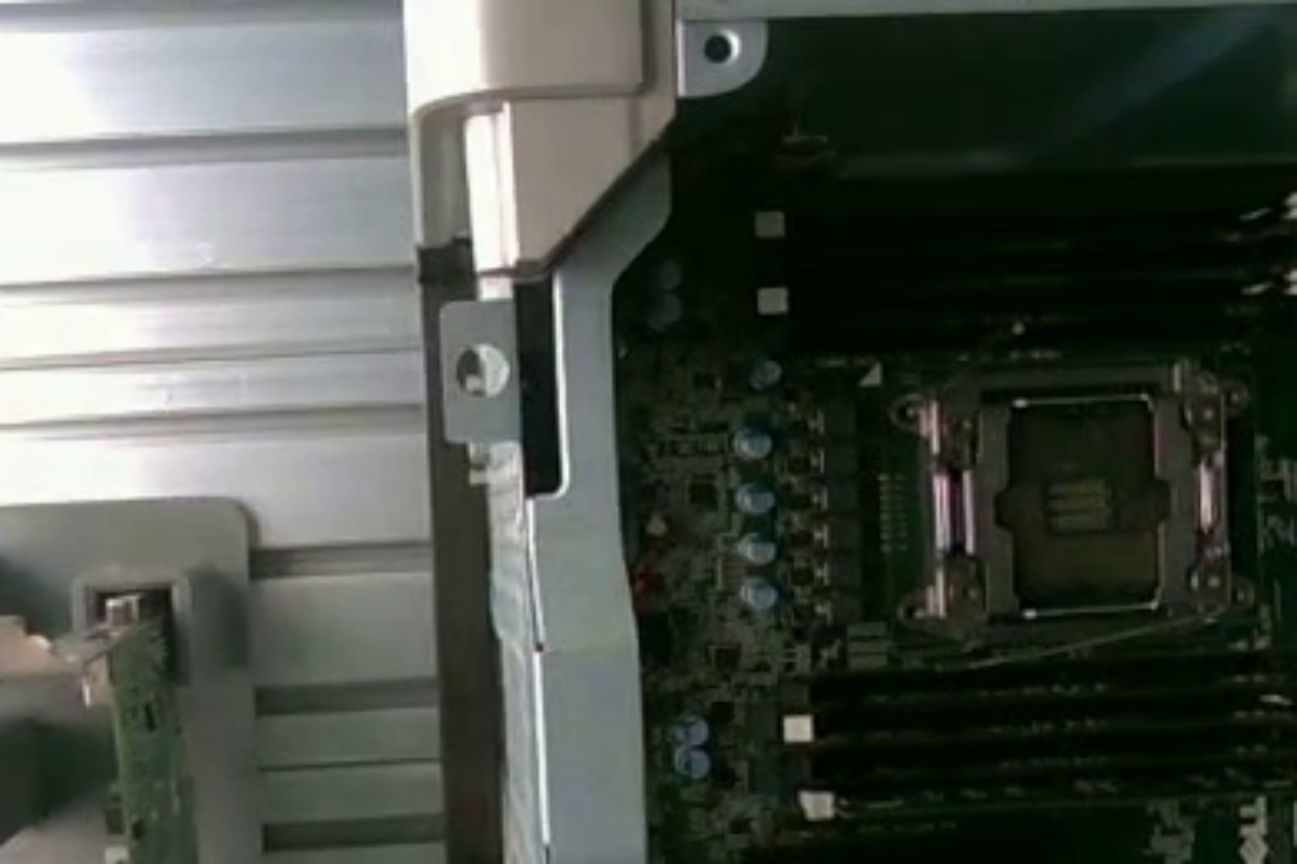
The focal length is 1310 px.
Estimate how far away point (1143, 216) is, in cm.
35.8
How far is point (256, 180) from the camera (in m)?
0.373
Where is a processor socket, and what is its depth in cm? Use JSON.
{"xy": [1080, 478], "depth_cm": 36.1}
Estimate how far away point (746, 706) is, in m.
0.363
